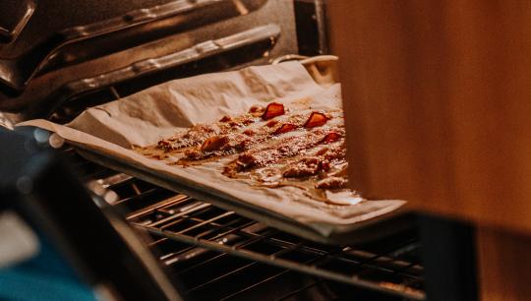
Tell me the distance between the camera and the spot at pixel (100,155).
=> 118 centimetres
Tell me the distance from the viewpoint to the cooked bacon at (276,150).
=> 121 centimetres
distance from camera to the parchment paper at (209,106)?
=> 134 centimetres
